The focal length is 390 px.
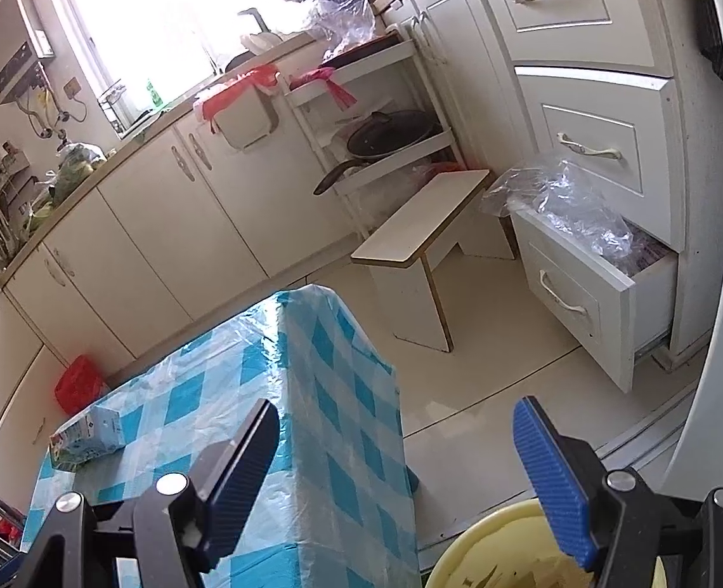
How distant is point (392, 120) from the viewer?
1.06 meters

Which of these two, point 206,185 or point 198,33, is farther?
point 198,33

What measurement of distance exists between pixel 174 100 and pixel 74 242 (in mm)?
781

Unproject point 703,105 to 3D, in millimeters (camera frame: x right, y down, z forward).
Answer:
(352, -207, 255)

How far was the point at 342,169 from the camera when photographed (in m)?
1.02

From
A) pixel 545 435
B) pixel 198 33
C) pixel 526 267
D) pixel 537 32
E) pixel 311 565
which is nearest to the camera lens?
pixel 545 435

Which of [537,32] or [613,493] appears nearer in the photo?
[613,493]

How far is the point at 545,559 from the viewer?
313 millimetres

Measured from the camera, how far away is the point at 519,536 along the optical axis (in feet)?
1.02

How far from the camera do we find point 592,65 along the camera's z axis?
355mm

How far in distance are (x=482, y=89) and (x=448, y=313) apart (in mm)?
538

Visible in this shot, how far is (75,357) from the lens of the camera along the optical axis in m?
1.42

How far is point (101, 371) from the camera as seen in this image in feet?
4.87

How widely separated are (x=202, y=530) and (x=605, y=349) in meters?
0.59

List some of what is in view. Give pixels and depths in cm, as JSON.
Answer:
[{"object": "yellow trash bin", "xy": [460, 578], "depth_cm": 31.1}]

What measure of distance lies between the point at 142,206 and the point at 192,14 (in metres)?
0.97

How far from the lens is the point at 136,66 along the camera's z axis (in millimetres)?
1419

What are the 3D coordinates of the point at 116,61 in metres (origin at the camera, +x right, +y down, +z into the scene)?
(-1.238, -1.145, 1.389)
